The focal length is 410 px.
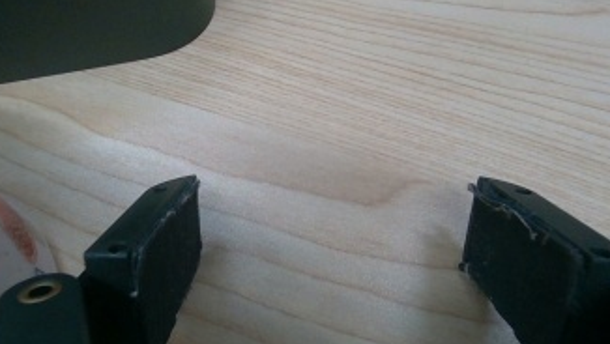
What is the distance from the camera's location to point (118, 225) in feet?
0.222

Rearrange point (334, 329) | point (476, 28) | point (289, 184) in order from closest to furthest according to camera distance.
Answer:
point (334, 329), point (289, 184), point (476, 28)

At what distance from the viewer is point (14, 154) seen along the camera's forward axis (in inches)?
4.68

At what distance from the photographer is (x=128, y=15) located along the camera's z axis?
0.120 m

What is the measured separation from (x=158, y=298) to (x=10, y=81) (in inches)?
4.34

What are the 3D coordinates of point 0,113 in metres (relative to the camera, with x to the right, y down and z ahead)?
(-0.097, -0.019, 0.127)

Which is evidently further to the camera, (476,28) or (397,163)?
(476,28)

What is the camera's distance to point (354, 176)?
0.117 metres

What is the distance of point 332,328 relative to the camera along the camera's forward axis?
0.095 m

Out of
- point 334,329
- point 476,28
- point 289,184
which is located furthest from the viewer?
point 476,28

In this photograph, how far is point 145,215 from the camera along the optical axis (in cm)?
7.1

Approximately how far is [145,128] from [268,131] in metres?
0.038

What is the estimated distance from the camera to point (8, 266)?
3.02 inches

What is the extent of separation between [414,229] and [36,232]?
0.099 meters

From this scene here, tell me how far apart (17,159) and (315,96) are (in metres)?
0.092

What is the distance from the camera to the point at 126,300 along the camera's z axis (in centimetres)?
6.0

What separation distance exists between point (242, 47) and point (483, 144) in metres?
0.086

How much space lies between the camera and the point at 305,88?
13.4cm

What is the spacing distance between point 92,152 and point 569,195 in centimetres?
13.8

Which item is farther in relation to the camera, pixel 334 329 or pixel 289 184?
pixel 289 184

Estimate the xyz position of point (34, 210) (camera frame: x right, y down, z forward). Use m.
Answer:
(-0.075, 0.011, 0.110)

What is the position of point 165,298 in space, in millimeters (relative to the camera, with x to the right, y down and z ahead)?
(-25, 23, 71)

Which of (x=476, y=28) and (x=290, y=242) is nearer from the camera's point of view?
(x=290, y=242)
